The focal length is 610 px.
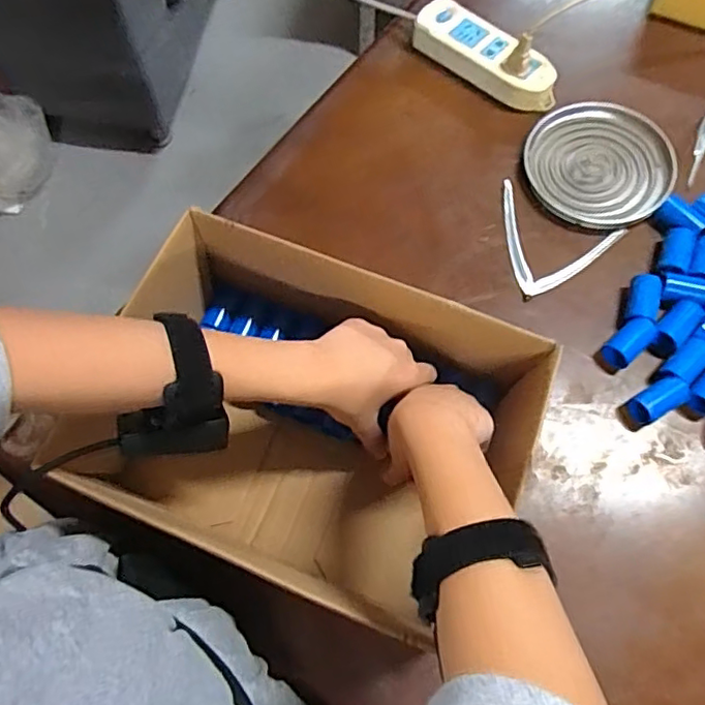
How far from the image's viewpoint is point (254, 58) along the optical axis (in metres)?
1.62

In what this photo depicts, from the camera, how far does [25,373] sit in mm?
304

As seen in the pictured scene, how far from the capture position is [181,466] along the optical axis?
49.3 cm

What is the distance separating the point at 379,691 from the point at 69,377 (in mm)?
310

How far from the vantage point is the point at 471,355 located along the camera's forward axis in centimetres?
47.0

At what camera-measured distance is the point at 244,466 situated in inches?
19.65

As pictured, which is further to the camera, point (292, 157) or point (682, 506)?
point (292, 157)

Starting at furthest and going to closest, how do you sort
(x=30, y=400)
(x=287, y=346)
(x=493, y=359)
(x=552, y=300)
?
(x=552, y=300)
(x=493, y=359)
(x=287, y=346)
(x=30, y=400)

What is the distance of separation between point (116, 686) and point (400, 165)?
52.3 cm

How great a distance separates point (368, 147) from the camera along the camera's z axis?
62.8cm

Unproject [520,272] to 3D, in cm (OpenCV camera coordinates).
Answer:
(16.0, -7.6, 57.7)

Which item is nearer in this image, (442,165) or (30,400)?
(30,400)

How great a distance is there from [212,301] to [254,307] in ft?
0.12

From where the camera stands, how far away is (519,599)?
26.8 cm

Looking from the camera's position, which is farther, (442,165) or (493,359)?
(442,165)

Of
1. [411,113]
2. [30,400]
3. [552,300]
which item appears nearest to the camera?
[30,400]

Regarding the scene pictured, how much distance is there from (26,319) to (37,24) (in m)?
1.10

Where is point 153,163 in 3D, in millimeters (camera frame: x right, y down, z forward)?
(-492, -466, 1496)

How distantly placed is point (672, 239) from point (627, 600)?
0.33 metres

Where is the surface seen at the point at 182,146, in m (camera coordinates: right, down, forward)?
(-0.425, -0.515, 1.511)

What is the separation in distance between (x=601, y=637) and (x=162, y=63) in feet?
4.55

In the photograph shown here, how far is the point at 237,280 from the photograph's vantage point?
1.653ft

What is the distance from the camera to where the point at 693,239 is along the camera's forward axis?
0.57 meters
